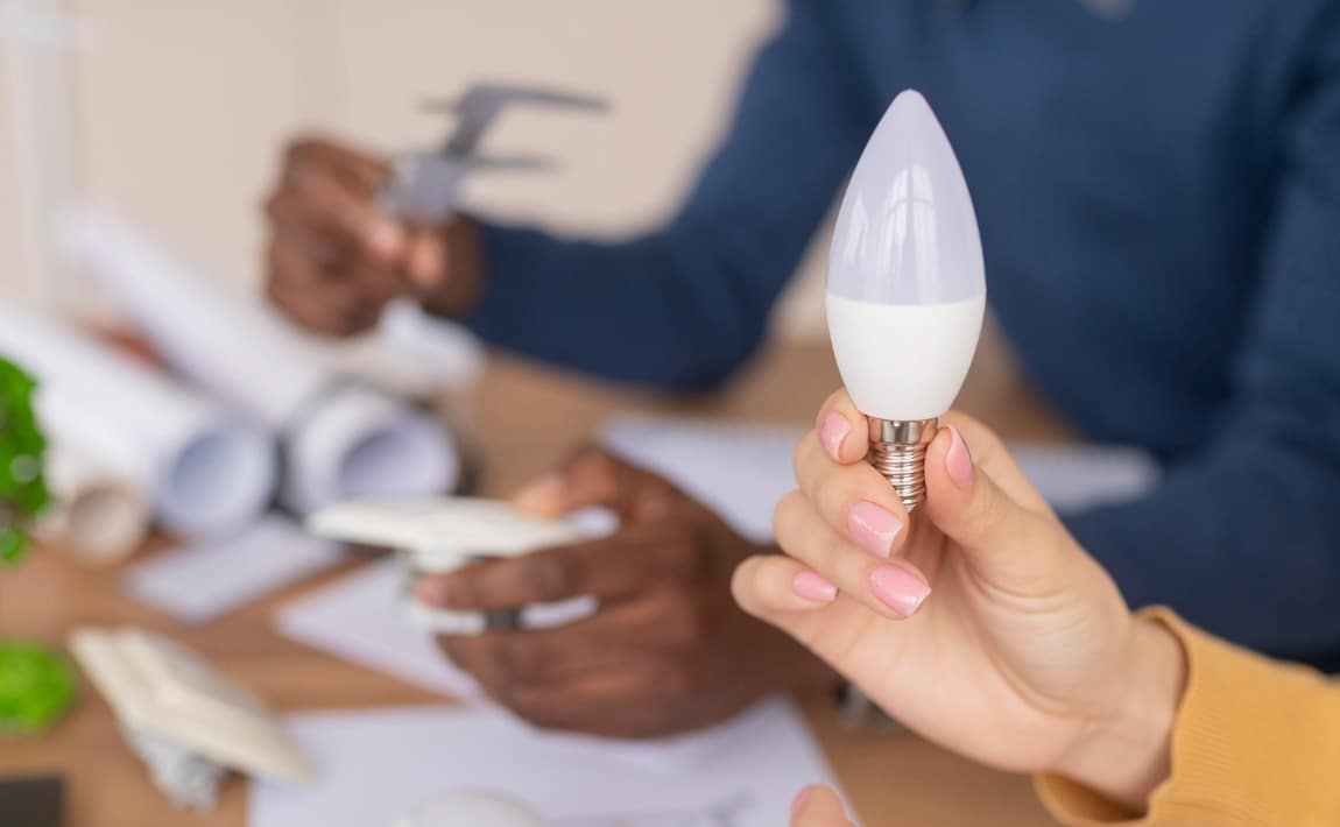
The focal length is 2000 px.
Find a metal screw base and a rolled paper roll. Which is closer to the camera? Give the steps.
Metal screw base: at (902, 456), depth ~ 49.1 cm
Rolled paper roll: at (270, 376), depth ~ 91.6 cm
Comparison: 49.1 < 91.6
Closer to the camera: metal screw base
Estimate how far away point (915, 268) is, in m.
0.461
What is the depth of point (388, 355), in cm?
106.6
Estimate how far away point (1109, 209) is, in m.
0.990
